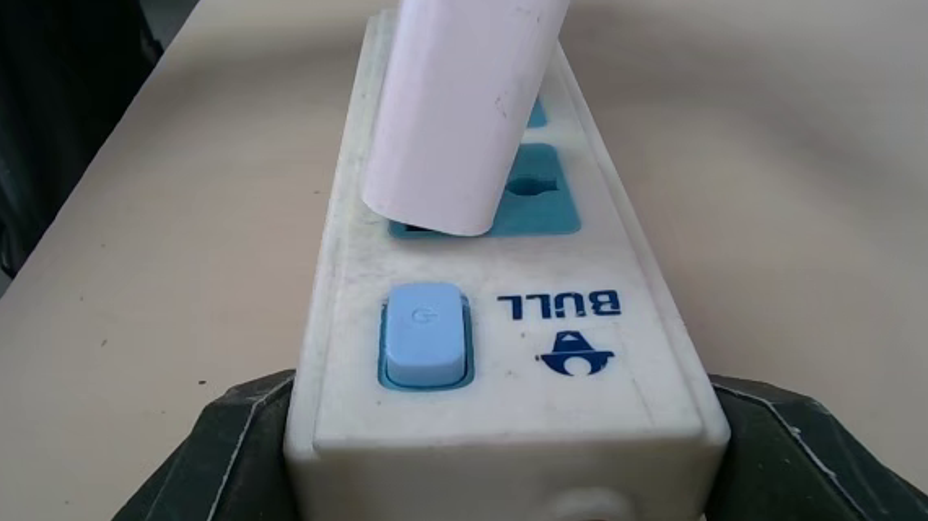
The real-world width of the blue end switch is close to 1.2 centimetres.
